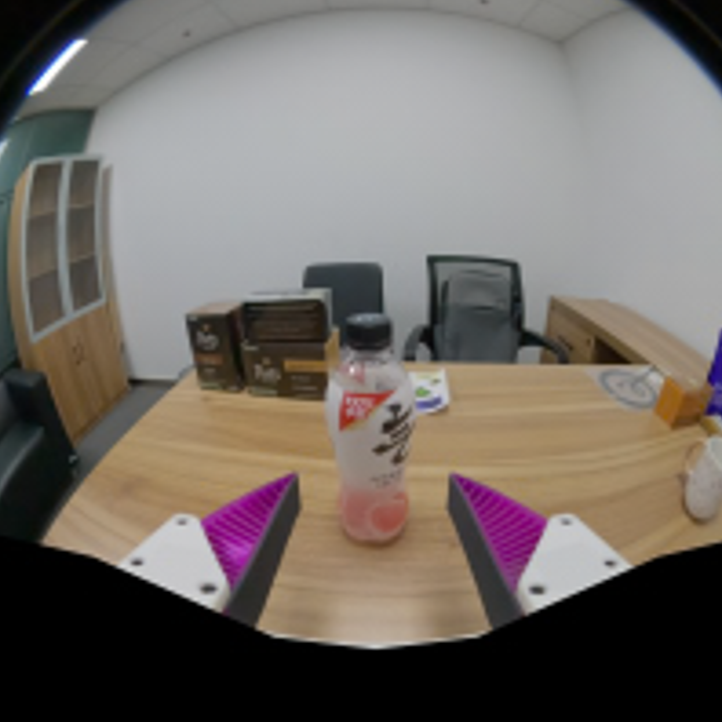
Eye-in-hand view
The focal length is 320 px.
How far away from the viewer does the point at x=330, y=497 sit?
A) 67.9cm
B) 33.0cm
B
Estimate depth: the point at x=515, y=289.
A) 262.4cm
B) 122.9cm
B
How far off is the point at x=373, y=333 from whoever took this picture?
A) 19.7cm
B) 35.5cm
A
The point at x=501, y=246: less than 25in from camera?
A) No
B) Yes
A
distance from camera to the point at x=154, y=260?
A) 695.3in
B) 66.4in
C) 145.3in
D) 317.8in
B
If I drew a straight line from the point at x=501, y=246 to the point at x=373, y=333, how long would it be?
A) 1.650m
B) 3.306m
A
